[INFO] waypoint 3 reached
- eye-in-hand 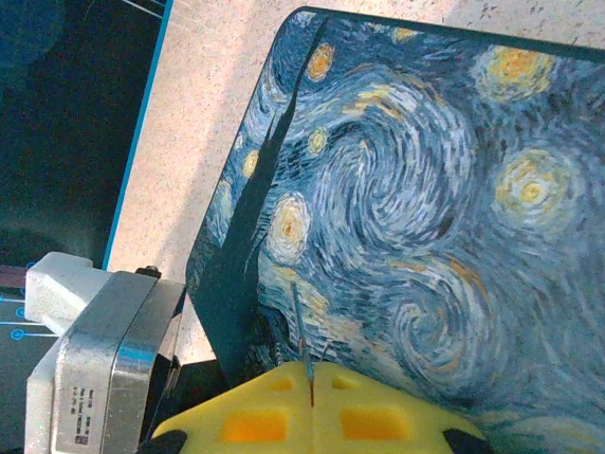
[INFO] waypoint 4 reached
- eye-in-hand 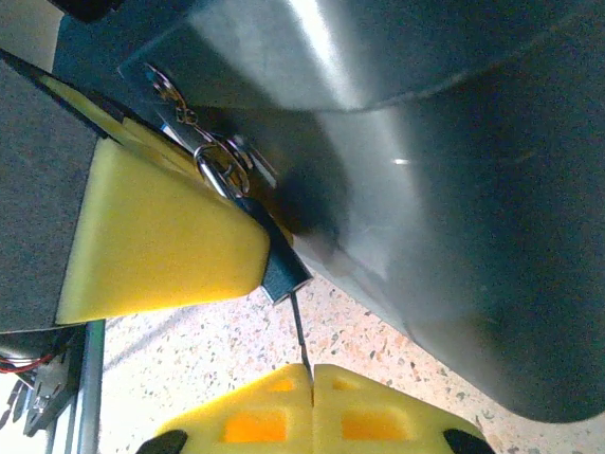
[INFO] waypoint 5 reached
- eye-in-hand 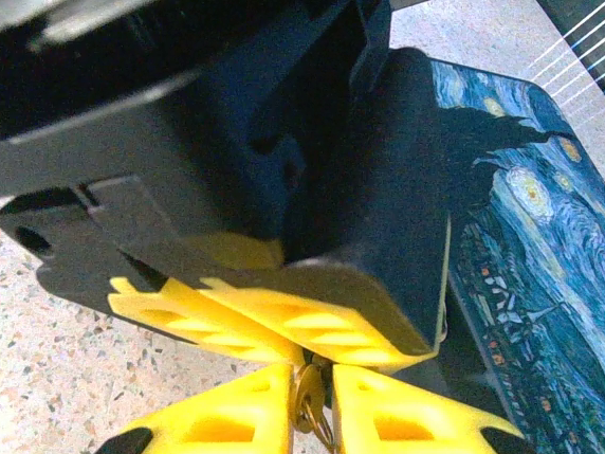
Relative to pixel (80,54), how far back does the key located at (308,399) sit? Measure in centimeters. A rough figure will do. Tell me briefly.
by 5 centimeters
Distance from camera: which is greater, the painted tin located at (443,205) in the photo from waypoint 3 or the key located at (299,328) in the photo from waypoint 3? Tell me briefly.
The key, it's more distant.
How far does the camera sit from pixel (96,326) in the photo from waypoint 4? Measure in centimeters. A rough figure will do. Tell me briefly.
Pixel (96,326) in the photo from waypoint 4 sits about 38 centimeters away.
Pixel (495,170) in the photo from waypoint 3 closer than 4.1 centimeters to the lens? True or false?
false
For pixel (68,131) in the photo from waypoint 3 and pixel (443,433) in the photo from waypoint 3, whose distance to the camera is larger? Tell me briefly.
Pixel (68,131) in the photo from waypoint 3, by depth.
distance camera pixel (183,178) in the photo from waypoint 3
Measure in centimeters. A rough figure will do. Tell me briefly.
Approximately 43 centimeters.
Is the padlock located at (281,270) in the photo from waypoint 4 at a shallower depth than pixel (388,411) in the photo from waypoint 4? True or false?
false
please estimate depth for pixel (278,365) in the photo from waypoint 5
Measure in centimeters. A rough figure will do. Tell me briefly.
9 centimeters or so.
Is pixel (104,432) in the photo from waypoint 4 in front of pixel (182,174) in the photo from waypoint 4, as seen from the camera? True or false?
false
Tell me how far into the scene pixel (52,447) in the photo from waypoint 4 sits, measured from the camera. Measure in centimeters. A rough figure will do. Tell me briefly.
Roughly 32 centimeters from the viewpoint.
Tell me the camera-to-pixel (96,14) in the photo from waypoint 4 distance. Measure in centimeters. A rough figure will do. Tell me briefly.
I'd estimate 13 centimeters.
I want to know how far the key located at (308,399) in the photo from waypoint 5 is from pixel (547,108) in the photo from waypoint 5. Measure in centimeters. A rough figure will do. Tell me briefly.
That's roughly 18 centimeters.
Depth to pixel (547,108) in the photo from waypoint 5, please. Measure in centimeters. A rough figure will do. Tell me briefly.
Pixel (547,108) in the photo from waypoint 5 sits about 19 centimeters away.
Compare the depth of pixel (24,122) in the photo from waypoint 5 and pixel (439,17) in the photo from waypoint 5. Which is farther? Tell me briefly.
Pixel (439,17) in the photo from waypoint 5, it's more distant.
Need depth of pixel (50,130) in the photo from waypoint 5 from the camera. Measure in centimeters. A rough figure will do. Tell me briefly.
Around 3 centimeters.
